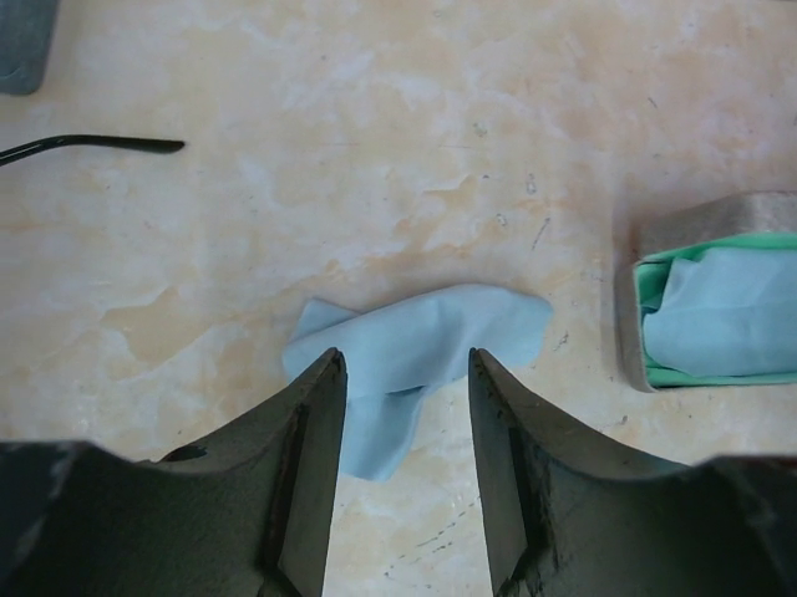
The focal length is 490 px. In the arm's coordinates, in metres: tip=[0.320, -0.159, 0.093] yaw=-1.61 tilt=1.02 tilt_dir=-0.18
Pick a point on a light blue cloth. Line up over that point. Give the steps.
Light blue cloth: at (407, 347)
Going straight down, the gripper lands at: (376, 361)
Error right in the image ≈ 0.014 m
Error up in the image ≈ 0.007 m
Image right, in the arm's axes = (cos(yaw), sin(yaw)) = (cos(-1.61), sin(-1.61)) = (-0.039, -0.999)
Image up, in the arm's axes = (-sin(yaw), cos(yaw)) = (0.999, -0.039)
Move = error right × image right + error up × image up = 0.014 × (-0.039, -0.999) + 0.007 × (0.999, -0.039) = (0.006, -0.014) m
Goal = tip + move = (0.320, -0.159) + (0.006, -0.014) = (0.326, -0.173) m
Distance to move = √(0.006² + (-0.014)²) = 0.015 m
Lined up already (within 0.02 m)? 0.015 < 0.02, so yes
